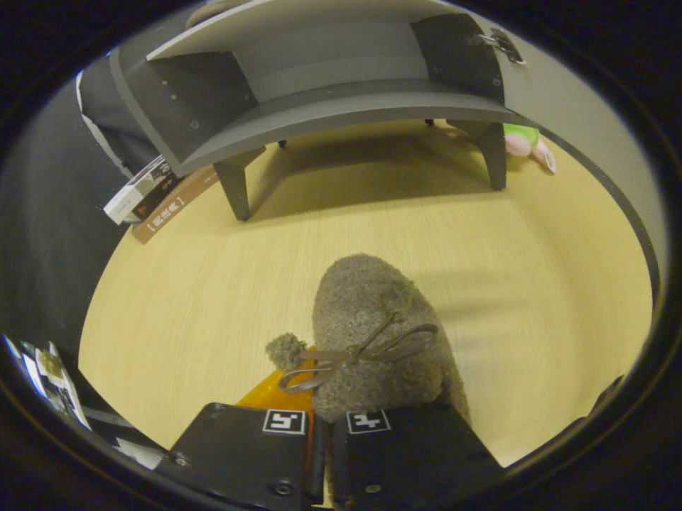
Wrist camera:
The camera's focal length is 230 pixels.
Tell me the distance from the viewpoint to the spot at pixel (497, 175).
It's 23.7 cm away.
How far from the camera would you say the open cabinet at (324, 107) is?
It's about 20.3 cm away.
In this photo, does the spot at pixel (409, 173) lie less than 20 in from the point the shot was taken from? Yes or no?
yes
